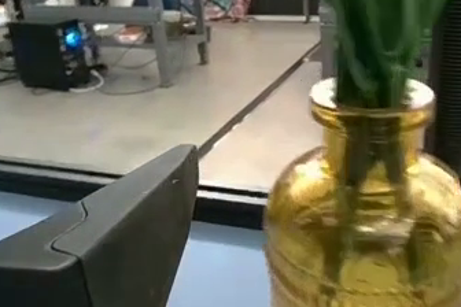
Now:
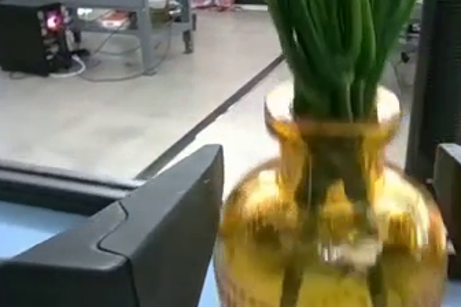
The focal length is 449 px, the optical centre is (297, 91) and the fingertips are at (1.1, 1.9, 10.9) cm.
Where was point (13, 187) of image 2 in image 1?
[48, 183]
